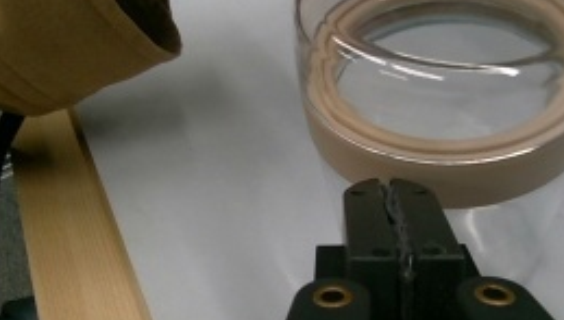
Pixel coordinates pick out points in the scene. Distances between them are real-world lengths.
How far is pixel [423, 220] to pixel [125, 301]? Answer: Around 164 mm, point to point.
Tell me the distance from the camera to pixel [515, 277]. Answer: Around 169 mm.
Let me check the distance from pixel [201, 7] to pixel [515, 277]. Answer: Roughly 267 mm.
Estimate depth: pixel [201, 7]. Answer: Close to 339 mm.
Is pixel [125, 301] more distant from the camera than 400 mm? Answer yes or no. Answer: No.
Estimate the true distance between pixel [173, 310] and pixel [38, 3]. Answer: I'd say 130 mm.
